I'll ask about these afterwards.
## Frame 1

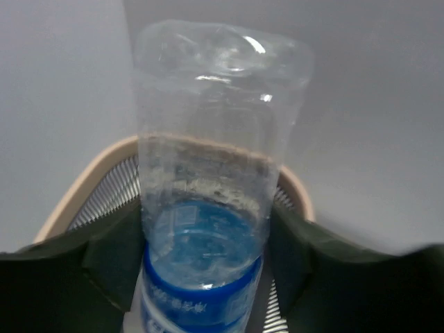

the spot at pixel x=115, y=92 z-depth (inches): 21
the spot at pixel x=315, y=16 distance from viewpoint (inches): 13
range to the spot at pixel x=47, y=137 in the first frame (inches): 17
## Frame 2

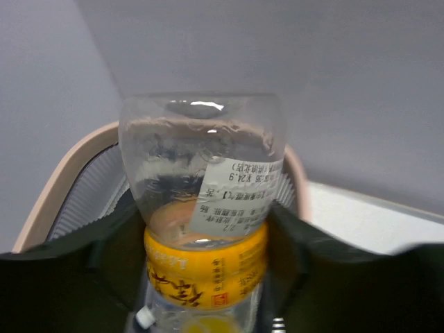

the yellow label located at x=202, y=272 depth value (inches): 4
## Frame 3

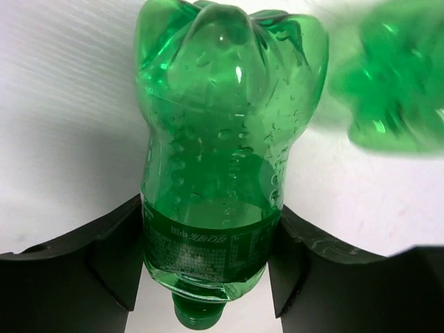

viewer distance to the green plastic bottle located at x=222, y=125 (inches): 3
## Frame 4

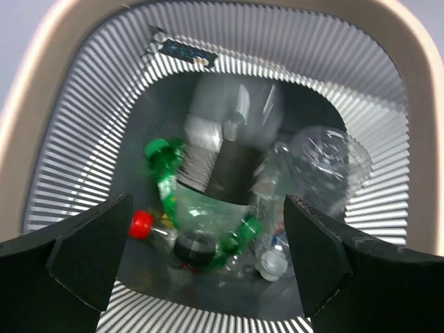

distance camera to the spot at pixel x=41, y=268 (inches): 3
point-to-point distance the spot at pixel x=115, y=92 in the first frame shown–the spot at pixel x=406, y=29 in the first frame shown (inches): 19
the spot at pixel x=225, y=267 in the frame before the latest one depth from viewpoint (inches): 4
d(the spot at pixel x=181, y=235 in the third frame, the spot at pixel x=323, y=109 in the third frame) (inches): 5
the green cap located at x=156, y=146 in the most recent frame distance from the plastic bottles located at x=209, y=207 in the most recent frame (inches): 4
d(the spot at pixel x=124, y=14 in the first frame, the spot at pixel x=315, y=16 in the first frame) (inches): 13
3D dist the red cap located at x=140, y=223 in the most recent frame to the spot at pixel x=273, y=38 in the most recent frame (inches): 8
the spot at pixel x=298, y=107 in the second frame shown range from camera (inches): 18
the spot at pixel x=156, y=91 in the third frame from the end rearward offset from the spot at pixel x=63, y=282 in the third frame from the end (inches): 19
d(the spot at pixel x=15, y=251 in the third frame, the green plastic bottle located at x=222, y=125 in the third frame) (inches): 7
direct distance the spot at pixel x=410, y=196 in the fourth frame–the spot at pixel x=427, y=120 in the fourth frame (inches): 2
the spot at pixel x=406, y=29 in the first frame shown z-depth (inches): 12
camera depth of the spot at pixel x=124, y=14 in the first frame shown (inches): 18
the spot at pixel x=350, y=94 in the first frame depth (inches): 15
